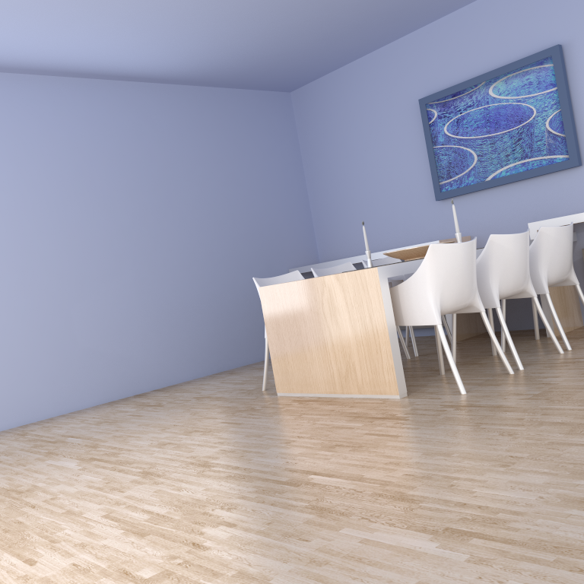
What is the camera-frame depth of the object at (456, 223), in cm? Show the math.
Edges: (451, 199), (460, 242)
True size across the line of sight ≈ 28.6 cm
Size in pixels = √((460 - 451)² + (242 - 199)²) = 44 px
Focal length ≈ 670 px
Depth = focal length · true size / size in pixels = 670 · 28.6 / 44 = 435.5 cm
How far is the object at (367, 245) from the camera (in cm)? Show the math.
Edges: (364, 222), (370, 268)
True size across the line of sight ≈ 33.6 cm
Size in pixels = √((370 - 364)² + (268 - 222)²) = 46 px
Depth = focal length · true size / size in pixels = 670 · 33.6 / 46 = 489.4 cm
